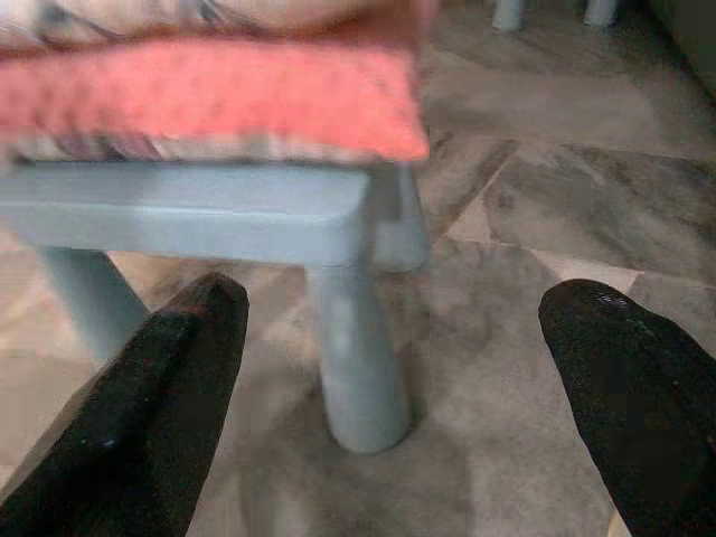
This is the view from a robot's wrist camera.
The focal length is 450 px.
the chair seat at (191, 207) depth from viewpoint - 30.1 centimetres
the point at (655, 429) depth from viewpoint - 6.7 centimetres
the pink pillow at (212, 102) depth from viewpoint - 27.2 centimetres
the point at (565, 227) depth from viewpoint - 72.0 centimetres
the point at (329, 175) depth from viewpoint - 28.8 centimetres
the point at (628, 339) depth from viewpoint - 7.2 centimetres
